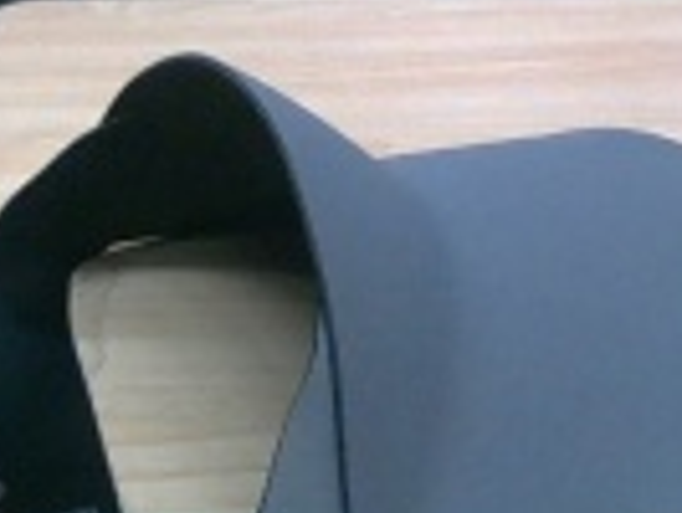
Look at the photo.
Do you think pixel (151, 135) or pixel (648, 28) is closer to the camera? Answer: pixel (151, 135)
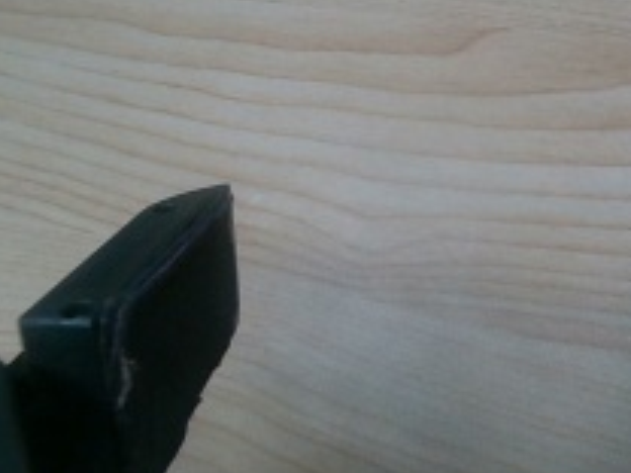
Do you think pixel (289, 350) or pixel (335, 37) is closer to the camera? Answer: pixel (289, 350)
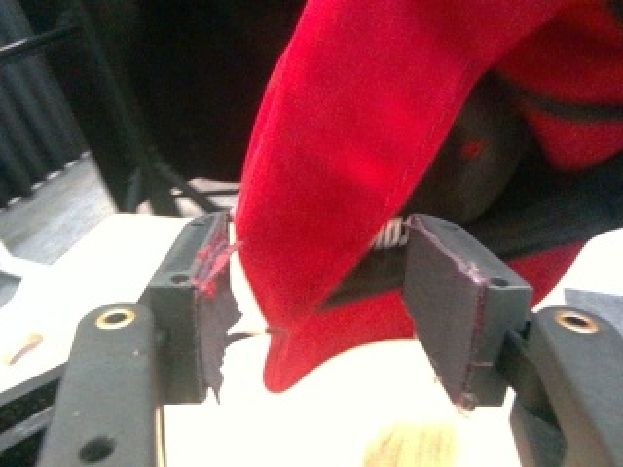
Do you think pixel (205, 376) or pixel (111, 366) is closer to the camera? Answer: pixel (111, 366)
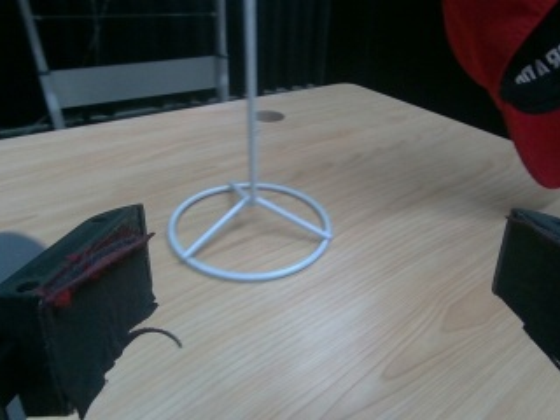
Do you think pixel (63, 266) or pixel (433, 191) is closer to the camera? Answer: pixel (63, 266)
